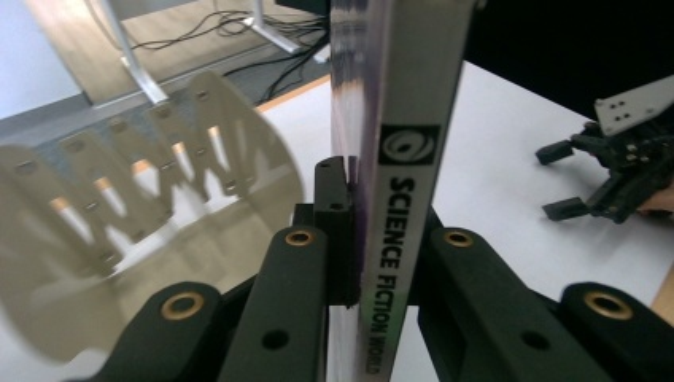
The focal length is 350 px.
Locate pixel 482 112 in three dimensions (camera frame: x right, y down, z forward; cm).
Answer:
(23.1, -12.2, 53.8)

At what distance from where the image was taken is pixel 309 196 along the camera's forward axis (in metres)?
0.41

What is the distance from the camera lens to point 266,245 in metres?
0.37

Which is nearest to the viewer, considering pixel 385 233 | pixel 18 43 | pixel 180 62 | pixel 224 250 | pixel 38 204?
pixel 385 233

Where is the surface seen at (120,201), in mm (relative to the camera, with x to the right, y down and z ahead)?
(-194, 10, 309)

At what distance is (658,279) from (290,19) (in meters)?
2.23

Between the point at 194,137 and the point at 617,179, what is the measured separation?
0.43 metres

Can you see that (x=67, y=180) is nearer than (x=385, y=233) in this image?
No

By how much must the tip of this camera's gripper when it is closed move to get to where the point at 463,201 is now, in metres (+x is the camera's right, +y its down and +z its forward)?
(0.145, 0.007, 0.307)

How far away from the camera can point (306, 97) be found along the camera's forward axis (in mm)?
550

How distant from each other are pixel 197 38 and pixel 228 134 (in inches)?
78.12

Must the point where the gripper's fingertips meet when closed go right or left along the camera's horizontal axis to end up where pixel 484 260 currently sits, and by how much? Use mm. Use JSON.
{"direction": "right", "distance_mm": 20}

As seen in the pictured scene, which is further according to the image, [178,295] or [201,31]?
[201,31]

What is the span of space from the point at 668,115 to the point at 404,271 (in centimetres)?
41.6

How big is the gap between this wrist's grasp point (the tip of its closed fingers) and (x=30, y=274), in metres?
0.26

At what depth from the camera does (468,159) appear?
468mm

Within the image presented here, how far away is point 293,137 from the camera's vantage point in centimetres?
48.7

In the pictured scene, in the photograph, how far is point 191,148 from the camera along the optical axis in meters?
0.32

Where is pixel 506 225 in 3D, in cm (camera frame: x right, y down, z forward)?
(19.9, 4.1, 39.8)

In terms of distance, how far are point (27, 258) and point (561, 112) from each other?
2.198 ft

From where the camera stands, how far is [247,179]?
1.214ft

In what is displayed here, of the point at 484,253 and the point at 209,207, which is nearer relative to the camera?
the point at 484,253

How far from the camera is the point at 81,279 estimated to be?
0.29 m

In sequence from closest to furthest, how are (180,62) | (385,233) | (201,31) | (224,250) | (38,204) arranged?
(385,233) < (38,204) < (224,250) < (180,62) < (201,31)

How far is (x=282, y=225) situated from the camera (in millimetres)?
333

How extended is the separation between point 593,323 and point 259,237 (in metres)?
0.35

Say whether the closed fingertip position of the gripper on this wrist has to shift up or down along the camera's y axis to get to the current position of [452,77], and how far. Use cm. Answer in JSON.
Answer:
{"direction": "up", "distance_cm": 2.2}
